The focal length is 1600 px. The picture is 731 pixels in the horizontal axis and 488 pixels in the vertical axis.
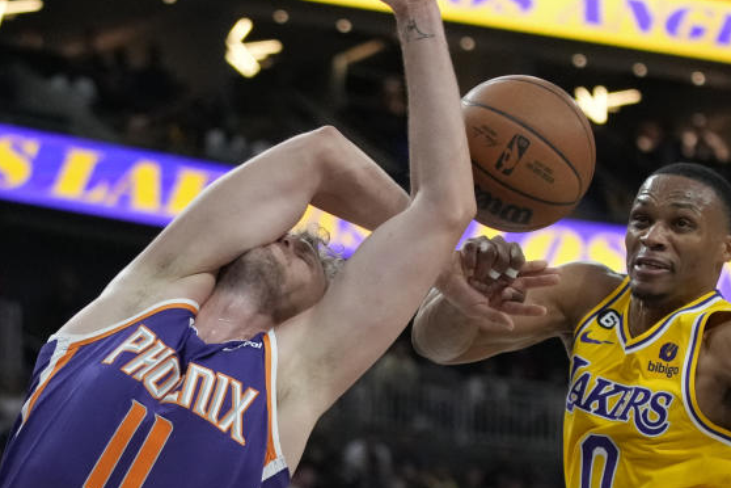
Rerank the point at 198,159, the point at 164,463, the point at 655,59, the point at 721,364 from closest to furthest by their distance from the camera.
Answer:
the point at 164,463, the point at 721,364, the point at 198,159, the point at 655,59

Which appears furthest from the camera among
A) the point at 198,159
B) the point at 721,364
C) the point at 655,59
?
the point at 655,59

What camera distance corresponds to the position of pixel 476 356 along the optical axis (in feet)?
16.4

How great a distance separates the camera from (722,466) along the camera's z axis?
4448 millimetres

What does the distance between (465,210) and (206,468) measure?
848mm

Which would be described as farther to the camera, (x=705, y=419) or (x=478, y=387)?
(x=478, y=387)

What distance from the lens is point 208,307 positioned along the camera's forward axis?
11.0ft

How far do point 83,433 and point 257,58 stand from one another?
19971 millimetres

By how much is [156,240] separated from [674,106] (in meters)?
23.0

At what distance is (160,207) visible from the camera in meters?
17.2

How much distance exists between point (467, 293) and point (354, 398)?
13350mm

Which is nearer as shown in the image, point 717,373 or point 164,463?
point 164,463

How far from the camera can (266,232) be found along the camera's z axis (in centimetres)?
339

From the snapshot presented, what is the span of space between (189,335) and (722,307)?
1.99m

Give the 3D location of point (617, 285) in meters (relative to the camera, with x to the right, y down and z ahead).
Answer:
(0.78, 0.13, 4.95)

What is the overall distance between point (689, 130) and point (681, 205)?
2028cm

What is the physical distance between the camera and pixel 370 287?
3.34m

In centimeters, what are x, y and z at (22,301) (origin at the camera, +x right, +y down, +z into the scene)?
(-414, 69, 1948)

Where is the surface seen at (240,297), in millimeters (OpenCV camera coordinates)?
(-263, 112, 3378)

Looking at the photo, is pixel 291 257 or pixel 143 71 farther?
pixel 143 71

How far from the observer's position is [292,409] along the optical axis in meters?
3.23

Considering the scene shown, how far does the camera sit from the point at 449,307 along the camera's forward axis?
477 cm

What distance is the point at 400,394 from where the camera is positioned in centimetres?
1770
